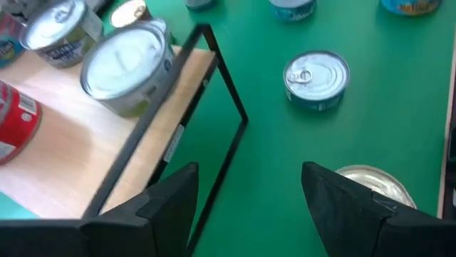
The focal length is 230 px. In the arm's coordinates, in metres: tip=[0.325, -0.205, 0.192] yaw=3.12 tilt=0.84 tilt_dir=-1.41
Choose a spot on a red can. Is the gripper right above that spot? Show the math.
Red can: at (21, 111)
Where the gripper would land: (270, 217)
Gap right in the picture ≈ -0.226 m
Gap up in the picture ≈ 0.084 m
Picture right, in the arm's axes = (cos(yaw), sin(yaw)) = (cos(3.12), sin(3.12)) = (-1.000, 0.022)
Picture up, in the arm's axes = (-sin(yaw), cos(yaw)) = (-0.022, -1.000)
Move = gap right × picture right + gap up × picture up = -0.226 × (-1.000, 0.022) + 0.084 × (-0.022, -1.000) = (0.224, -0.089) m
Goal = tip + move = (0.325, -0.205) + (0.224, -0.089) = (0.549, -0.294) m
Length of the move = √(0.224² + (-0.089)²) = 0.241 m
Lined up (within 0.02 m)? 0.241 ≥ 0.02, so no
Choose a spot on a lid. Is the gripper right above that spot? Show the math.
Lid: at (315, 72)
Where the gripper would land: (270, 217)
Gap right in the picture ≈ 0.077 m
Gap up in the picture ≈ 0.181 m
Picture right, in the arm's axes = (cos(yaw), sin(yaw)) = (cos(3.12), sin(3.12)) = (-1.000, 0.022)
Picture up, in the arm's axes = (-sin(yaw), cos(yaw)) = (-0.022, -1.000)
Move = gap right × picture right + gap up × picture up = 0.077 × (-1.000, 0.022) + 0.181 × (-0.022, -1.000) = (-0.081, -0.179) m
Goal = tip + move = (0.325, -0.205) + (-0.081, -0.179) = (0.244, -0.384) m
Length of the move = √((-0.081)² + (-0.179)²) = 0.196 m
Lined up (within 0.02 m)? 0.196 ≥ 0.02, so no
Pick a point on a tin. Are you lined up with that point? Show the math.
Tin: at (127, 63)
Where the gripper would land: (270, 217)
Gap right in the picture ≈ -0.106 m
Gap up in the picture ≈ 0.110 m
Picture right, in the arm's axes = (cos(yaw), sin(yaw)) = (cos(3.12), sin(3.12)) = (-1.000, 0.022)
Picture up, in the arm's axes = (-sin(yaw), cos(yaw)) = (-0.022, -1.000)
Move = gap right × picture right + gap up × picture up = -0.106 × (-1.000, 0.022) + 0.110 × (-0.022, -1.000) = (0.104, -0.112) m
Goal = tip + move = (0.325, -0.205) + (0.104, -0.112) = (0.429, -0.317) m
Length of the move = √(0.104² + (-0.112)²) = 0.153 m
Lined up (within 0.02 m)? 0.153 ≥ 0.02, so no
